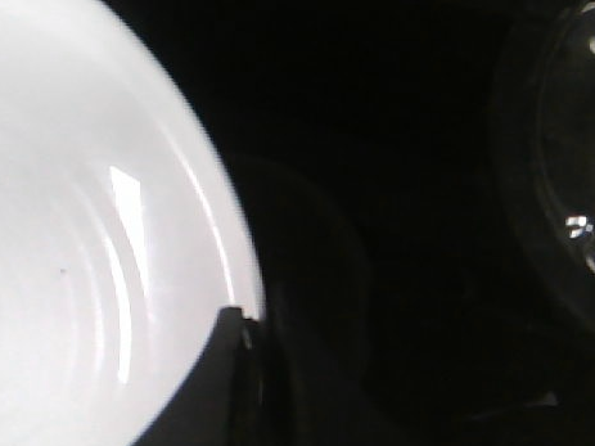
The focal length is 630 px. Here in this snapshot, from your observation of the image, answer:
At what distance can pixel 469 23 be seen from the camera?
0.790 feet

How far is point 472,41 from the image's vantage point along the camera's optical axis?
240 mm

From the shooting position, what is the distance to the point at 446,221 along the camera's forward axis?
0.776 feet

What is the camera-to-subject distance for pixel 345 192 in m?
0.244

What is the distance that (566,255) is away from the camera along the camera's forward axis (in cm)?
22.0

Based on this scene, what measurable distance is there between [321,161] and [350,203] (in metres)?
0.020

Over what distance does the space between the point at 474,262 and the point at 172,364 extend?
0.459 ft

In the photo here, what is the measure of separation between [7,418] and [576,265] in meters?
0.177

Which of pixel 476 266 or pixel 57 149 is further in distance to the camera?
pixel 476 266

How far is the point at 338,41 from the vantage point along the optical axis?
25.0 centimetres

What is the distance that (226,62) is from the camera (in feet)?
0.845

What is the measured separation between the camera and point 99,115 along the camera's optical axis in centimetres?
12.8

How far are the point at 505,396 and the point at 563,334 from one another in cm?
2.9

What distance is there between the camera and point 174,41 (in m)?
0.263

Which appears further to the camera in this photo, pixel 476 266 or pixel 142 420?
pixel 476 266

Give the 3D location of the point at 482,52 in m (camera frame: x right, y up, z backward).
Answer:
(0.069, 0.064, -0.239)

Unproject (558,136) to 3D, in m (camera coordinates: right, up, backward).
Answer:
(0.089, 0.030, -0.223)

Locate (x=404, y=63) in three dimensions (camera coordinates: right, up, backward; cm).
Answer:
(4.1, 6.1, -24.4)

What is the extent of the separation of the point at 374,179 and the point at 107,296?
134 mm

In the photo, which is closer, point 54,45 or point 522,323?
point 54,45

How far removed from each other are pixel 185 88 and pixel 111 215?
14.1 cm
